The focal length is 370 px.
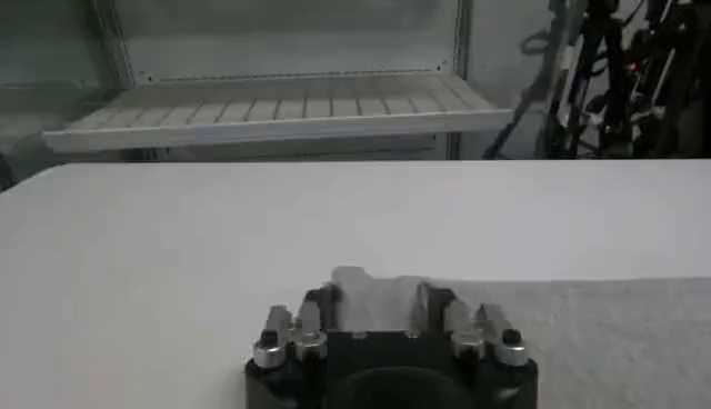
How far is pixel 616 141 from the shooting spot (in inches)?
32.32

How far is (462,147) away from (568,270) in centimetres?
89.4

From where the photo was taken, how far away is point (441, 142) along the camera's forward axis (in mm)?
1082

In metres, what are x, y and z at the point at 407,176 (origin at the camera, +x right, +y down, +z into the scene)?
(0.050, -0.033, 0.366)

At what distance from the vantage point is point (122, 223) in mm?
306

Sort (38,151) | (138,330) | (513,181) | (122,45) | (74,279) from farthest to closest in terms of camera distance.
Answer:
1. (122,45)
2. (38,151)
3. (513,181)
4. (74,279)
5. (138,330)

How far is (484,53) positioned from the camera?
101.5cm

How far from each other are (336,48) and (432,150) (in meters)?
0.401

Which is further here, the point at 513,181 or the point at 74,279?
the point at 513,181

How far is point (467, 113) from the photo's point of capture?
2.363 ft

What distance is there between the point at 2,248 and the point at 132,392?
7.88 inches

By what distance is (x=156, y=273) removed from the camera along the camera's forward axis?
9.93 inches

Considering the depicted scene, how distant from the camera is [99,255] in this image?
270 mm

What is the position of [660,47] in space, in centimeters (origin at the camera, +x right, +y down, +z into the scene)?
(67.6, -36.1, 81.1)

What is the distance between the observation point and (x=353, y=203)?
0.325 metres

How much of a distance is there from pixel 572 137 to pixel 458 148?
311 millimetres

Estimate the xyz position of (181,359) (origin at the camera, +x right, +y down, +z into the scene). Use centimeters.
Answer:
(-9.3, 8.0, 19.4)

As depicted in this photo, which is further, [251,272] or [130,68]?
[130,68]

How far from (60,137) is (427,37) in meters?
0.889

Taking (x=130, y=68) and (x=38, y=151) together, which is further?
(x=130, y=68)

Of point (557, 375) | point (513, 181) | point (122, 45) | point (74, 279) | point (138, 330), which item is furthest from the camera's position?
point (122, 45)

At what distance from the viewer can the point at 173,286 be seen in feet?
0.791

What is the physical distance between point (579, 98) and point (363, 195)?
0.739 meters
